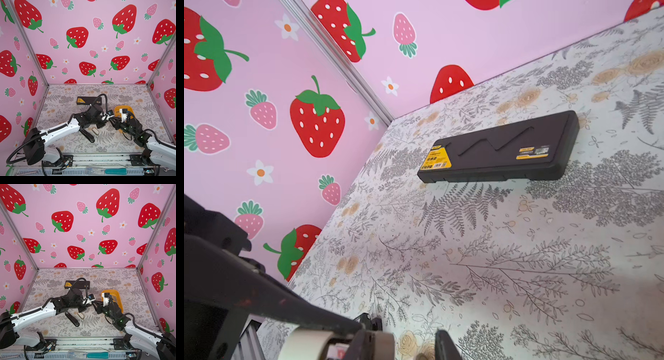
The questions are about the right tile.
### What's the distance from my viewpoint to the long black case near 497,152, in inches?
About 13.8 inches

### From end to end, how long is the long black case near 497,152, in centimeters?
About 24.4 centimeters

